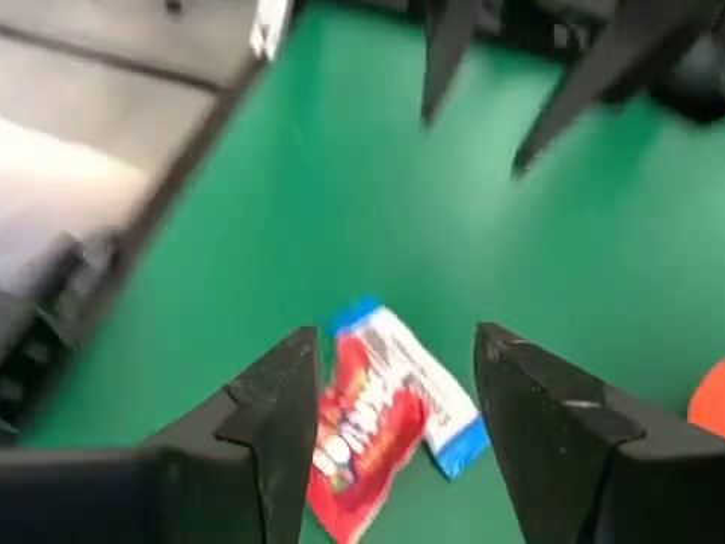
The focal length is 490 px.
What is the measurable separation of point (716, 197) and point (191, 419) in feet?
1.48

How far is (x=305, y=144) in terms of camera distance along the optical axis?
35.7 centimetres

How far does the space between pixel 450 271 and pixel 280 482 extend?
0.809ft

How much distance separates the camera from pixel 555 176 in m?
0.38

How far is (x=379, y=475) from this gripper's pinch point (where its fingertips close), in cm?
12.8

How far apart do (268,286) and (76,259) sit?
99 mm

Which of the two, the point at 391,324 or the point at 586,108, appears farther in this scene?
the point at 391,324

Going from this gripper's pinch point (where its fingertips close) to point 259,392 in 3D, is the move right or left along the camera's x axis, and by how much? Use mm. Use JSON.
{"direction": "left", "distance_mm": 22}

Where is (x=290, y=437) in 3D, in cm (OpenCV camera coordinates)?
(-1.1, 2.6, 7.7)

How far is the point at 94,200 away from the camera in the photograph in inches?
11.79

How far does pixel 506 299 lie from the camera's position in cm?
30.0

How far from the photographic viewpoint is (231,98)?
37.6 centimetres

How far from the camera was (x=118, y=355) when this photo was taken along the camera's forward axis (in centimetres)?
24.2

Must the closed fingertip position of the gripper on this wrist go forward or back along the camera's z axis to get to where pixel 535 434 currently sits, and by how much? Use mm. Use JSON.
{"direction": "back", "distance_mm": 32}

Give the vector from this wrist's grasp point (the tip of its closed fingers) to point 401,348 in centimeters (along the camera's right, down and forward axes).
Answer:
(1.3, 2.2, 14.7)

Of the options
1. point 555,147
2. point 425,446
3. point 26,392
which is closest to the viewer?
point 26,392

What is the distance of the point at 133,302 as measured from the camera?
26.1 centimetres

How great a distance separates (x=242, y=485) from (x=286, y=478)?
0.02 m

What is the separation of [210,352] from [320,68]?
27.5cm

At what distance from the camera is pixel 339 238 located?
308mm

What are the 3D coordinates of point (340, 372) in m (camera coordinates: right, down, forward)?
(-0.011, 0.048, 0.237)

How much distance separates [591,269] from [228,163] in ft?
0.83

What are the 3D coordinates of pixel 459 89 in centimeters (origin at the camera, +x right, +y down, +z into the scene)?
(8.5, -15.9, 42.8)

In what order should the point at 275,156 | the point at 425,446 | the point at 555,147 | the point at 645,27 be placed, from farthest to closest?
1. the point at 555,147
2. the point at 275,156
3. the point at 425,446
4. the point at 645,27

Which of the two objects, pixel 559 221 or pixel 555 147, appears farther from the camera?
pixel 555 147

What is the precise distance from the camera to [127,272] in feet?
0.89
